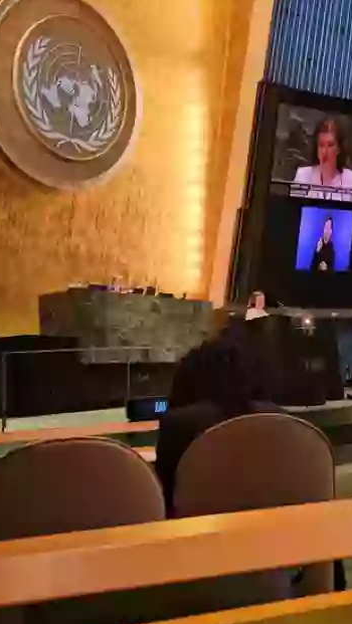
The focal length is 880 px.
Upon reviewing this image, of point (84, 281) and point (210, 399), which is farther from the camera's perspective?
point (84, 281)

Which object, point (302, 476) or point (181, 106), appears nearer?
point (302, 476)

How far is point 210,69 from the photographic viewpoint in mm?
8367

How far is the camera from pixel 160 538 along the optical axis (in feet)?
4.41

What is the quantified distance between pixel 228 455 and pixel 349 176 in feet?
24.6

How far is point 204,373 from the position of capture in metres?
2.34

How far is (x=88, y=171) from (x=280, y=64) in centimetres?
222

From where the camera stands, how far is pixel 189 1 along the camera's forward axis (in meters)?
8.22

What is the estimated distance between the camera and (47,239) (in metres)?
7.25

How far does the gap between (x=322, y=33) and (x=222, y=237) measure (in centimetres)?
223

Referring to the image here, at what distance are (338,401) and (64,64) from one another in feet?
11.9

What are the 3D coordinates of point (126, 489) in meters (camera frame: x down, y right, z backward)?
(0.34, -0.10, -1.71)

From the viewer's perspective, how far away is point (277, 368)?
715 cm

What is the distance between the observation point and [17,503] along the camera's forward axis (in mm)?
1627

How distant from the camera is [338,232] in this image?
9.14 meters

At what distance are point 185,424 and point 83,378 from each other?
4821mm

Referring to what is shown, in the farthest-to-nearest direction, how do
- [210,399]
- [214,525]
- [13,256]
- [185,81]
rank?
[185,81]
[13,256]
[210,399]
[214,525]

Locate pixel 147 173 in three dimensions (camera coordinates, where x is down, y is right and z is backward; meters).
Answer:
(-1.27, -0.26, -8.05)

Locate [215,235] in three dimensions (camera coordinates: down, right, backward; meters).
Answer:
(-0.74, 0.38, -8.50)

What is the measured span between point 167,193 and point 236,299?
1.23 metres

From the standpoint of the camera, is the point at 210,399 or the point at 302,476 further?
the point at 210,399

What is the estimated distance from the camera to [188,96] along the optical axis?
827 centimetres

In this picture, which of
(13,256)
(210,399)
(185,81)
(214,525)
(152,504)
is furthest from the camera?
(185,81)
